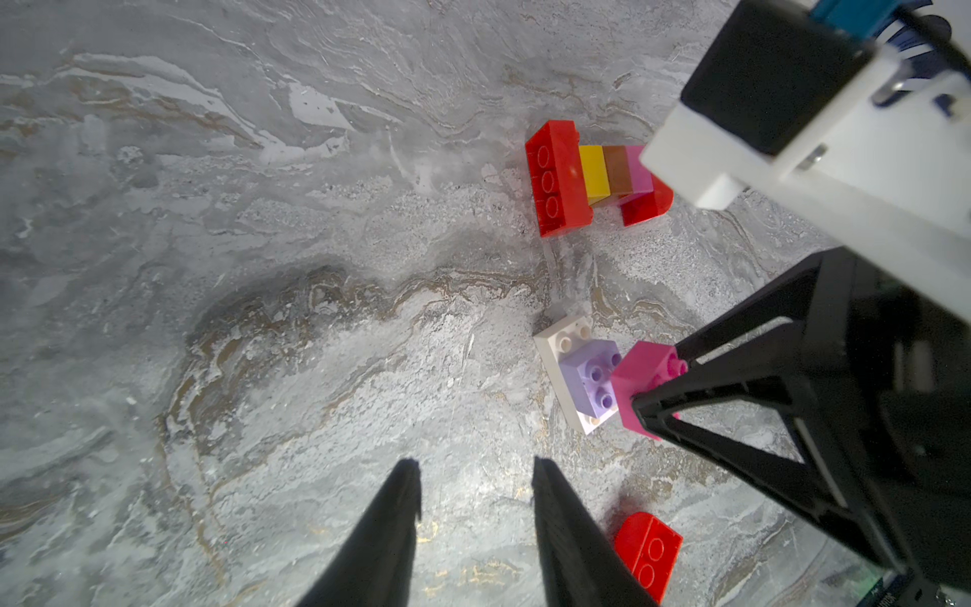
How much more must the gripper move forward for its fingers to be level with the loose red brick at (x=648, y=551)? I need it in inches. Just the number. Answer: 2.5
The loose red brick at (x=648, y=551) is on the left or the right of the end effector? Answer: right
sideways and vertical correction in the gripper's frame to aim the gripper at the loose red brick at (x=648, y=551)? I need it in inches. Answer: right by 4.4, down by 6.2
